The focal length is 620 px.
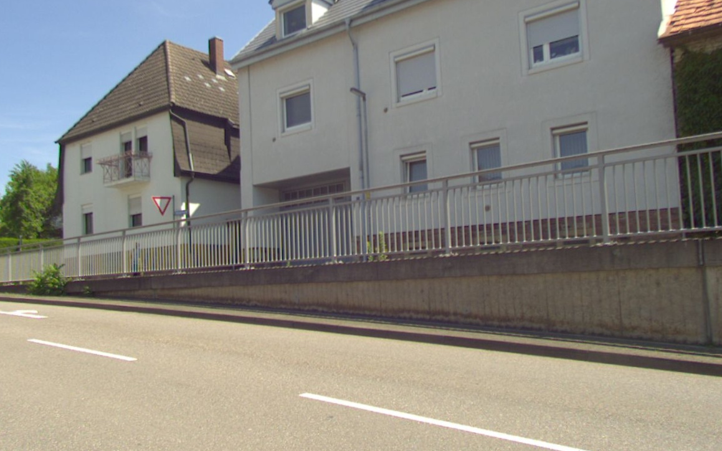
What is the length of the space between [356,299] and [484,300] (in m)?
2.54

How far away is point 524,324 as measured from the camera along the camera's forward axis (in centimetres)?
952

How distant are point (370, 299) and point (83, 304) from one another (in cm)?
839

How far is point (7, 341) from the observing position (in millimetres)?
9449

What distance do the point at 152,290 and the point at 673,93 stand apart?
42.4 ft

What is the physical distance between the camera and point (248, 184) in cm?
2188

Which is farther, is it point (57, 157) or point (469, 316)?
point (57, 157)

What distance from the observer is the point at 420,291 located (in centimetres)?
1062

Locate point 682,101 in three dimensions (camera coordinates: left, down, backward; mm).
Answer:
(-6826, -2574, -13952)

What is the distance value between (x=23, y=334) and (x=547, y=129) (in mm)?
12583

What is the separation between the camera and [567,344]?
8177mm

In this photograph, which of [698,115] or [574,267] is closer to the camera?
[574,267]

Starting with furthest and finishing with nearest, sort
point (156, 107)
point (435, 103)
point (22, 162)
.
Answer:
point (22, 162), point (156, 107), point (435, 103)

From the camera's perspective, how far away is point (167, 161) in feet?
80.2

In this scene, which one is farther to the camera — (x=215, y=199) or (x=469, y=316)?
(x=215, y=199)

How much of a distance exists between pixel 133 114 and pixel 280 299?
16605 mm

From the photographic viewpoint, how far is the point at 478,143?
55.8ft

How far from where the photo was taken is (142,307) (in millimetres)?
14069

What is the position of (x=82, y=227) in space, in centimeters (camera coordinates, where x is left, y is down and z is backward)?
(1302, 6, -2803)

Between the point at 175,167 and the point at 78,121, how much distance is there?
8.65 m

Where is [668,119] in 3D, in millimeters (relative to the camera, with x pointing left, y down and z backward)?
(-6770, -2291, -14453)

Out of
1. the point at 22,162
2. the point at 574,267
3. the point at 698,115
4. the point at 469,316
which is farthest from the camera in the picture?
the point at 22,162

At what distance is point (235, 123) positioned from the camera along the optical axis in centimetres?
2681
